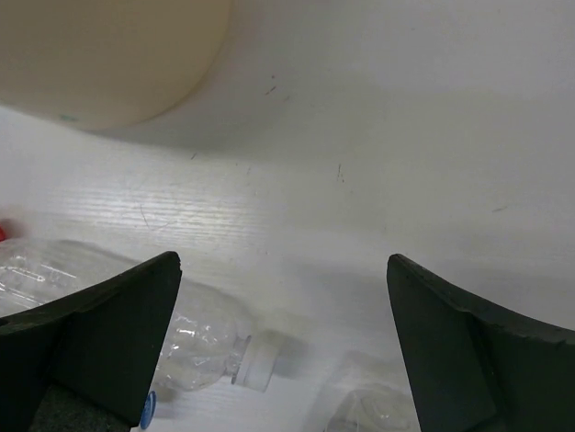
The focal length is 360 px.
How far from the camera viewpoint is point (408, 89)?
27.8cm

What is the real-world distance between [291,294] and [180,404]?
121mm

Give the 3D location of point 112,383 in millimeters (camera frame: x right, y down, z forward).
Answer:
(-48, 46, 98)

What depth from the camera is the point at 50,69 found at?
0.601 feet

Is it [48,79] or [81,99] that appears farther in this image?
[81,99]

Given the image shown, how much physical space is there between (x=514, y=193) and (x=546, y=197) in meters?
0.023

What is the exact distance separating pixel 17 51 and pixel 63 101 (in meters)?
0.056

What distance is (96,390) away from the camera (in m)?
0.091

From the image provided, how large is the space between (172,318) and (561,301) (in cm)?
29.3

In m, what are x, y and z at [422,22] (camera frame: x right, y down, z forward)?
(0.107, -0.154, 0.281)

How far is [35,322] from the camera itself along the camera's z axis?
0.257ft

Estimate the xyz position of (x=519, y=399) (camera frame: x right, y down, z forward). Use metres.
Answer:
(0.040, 0.032, 0.061)

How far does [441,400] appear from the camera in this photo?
0.305 feet

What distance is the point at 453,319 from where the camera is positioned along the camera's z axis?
85 millimetres

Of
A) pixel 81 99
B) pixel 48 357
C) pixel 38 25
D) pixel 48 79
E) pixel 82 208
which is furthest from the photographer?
pixel 82 208

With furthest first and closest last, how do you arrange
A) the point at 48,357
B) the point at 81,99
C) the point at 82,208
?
the point at 82,208
the point at 81,99
the point at 48,357

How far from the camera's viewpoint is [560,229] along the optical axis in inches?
10.30

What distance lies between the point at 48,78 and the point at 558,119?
341 mm

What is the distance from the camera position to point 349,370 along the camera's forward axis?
26.8 centimetres

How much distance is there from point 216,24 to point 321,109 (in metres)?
0.097

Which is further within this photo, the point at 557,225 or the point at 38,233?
the point at 38,233

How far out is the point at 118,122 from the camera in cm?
27.5

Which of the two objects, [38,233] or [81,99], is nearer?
[81,99]
